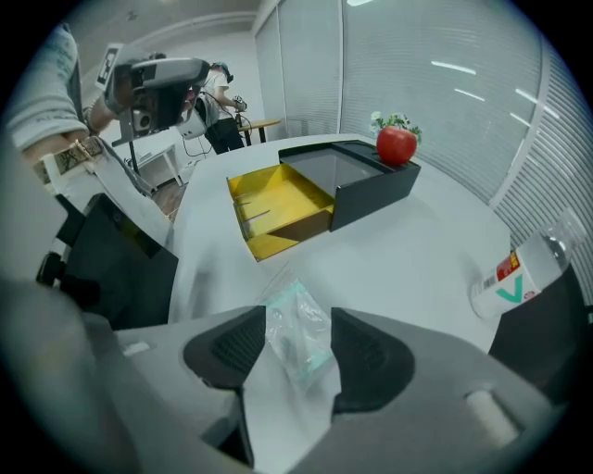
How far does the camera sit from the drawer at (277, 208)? around 25.9 centimeters
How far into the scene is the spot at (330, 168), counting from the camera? around 24.0 centimeters
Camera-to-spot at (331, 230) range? around 21.8 centimeters
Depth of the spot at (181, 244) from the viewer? around 21.5 centimeters
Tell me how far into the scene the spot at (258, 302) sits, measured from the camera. around 15.5 centimeters
